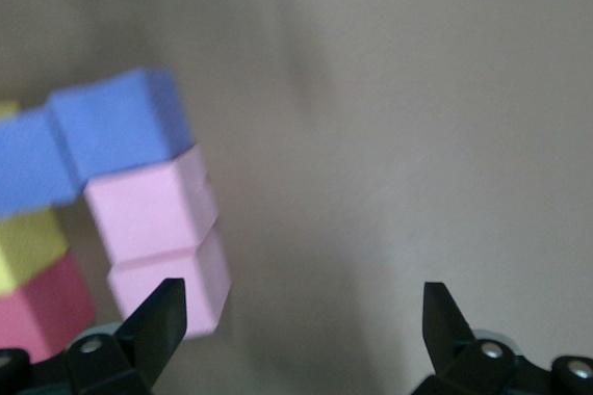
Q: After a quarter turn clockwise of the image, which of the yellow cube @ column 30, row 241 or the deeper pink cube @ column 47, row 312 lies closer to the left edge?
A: the deeper pink cube
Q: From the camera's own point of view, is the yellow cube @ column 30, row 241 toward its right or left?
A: left
